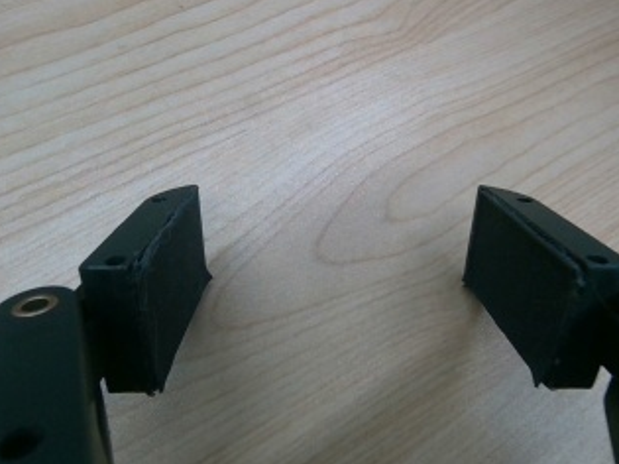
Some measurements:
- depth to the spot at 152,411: 9.0 cm
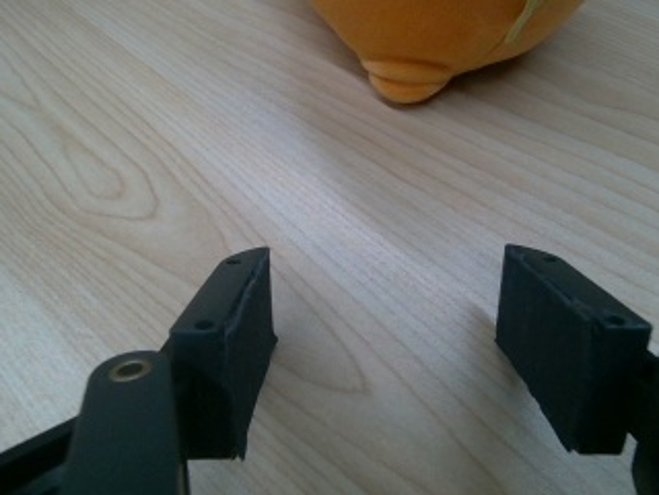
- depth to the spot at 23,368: 10.9 cm
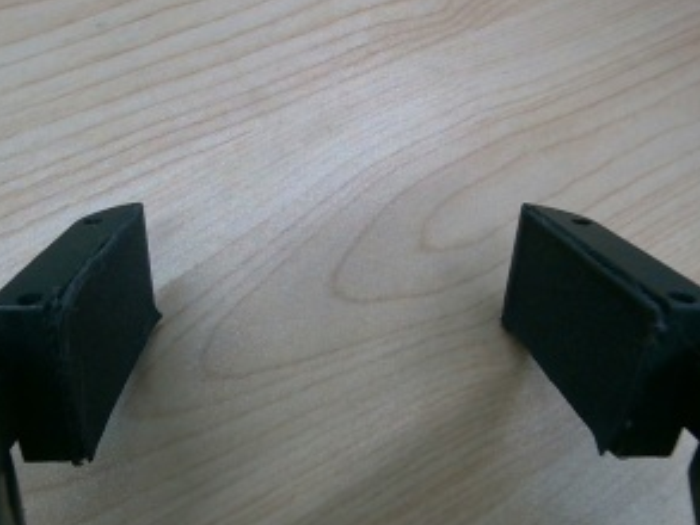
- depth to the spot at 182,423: 9.1 cm
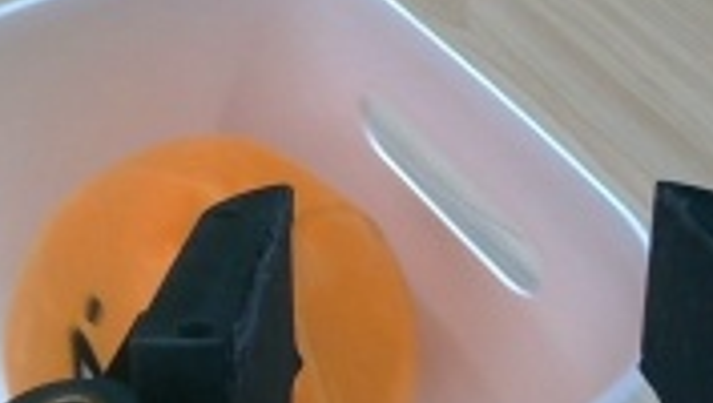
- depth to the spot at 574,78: 43.6 cm
